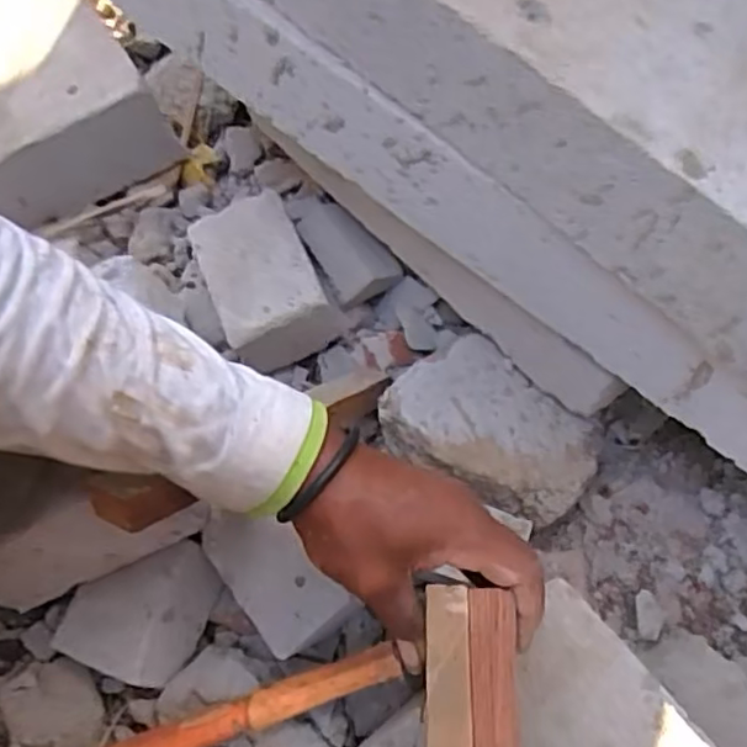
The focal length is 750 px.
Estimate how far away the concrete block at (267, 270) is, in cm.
55.9
